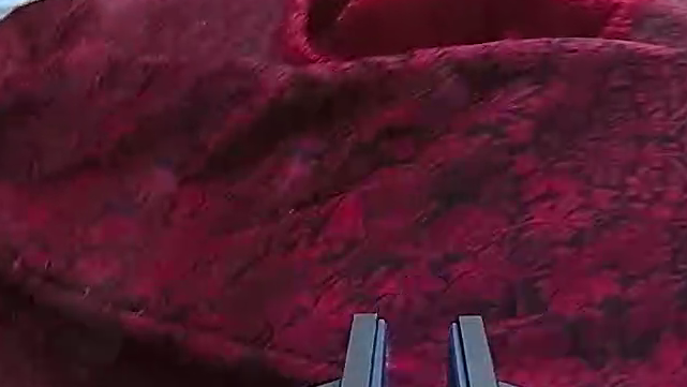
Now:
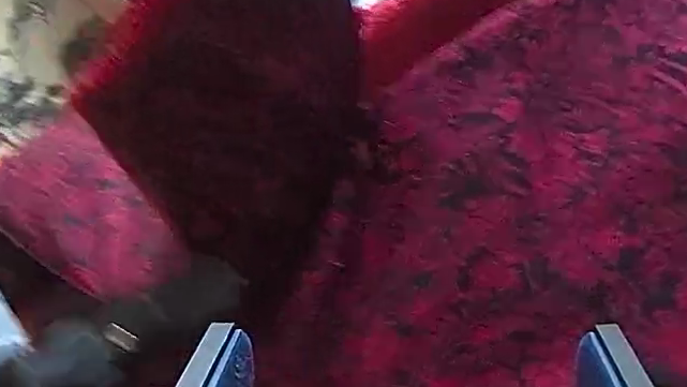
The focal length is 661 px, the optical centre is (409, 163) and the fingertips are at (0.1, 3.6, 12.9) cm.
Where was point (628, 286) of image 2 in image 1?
[608, 329]
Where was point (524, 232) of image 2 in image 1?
[516, 252]
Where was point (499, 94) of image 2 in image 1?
[511, 117]
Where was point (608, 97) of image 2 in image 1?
[621, 163]
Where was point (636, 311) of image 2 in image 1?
[612, 352]
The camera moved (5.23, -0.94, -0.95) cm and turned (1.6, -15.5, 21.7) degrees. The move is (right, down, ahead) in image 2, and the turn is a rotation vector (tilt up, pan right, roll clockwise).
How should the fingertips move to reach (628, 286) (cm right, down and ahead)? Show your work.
Same point in image 1: (608, 329)
Lens distortion: noticeable, but triangulation still works here
Without the rotation = (608, 329) rotated by (-1.6, 15.5, -21.7) degrees = (886, 238)
Disparity in x = 886 - 628 = 258 px
Pixels from centre = 886 - 409 = 477 px
Depth = (focal length * move right - pixels from centre * move ahead) / disparity = (661 * 5.23 - 477 * (-0.95)) / 258 = (3457.03 - (-453.15)) / 258 = 3910.18 / 258 = 15.2 cm
Right of the camera ≈ 5.3 cm
Down from the camera ≈ 3.0 cm
Offset = (right, down, depth) - fingertips = (5.3, 3.0, 15.2) - (0.1, 3.6, 12.9) = (5.2, -0.6, 2.3) cm
Between the fingers? no
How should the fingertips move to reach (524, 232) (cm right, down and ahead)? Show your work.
Same point in image 1: (516, 252)
Lens distortion: small
Without the rotation = (516, 252) rotated by (-1.6, 15.5, -21.7) degrees = (742, 193)
Disparity in x = 742 - 524 = 218 px
Pixels from centre = 742 - 409 = 333 px
Depth = (focal length * move right - pixels from centre * move ahead) / disparity = (661 * 5.23 - 333 * (-0.95)) / 218 = (3457.03 - (-316.35)) / 218 = 3773.38 / 218 = 17.3 cm
Right of the camera = (x - centre x) * depth / focal length = (524 - 409) * 17.3 / 661 = 3.0 cm
Down from the camera = (y - centre y) * depth / focal length = (232 - 163) * 17.3 / 661 = 1.8 cm
Offset = (right, down, depth) - fingertips = (3.0, 1.8, 17.3) - (0.1, 3.6, 12.9) = (2.9, -1.8, 4.4) cm
Between the fingers? no
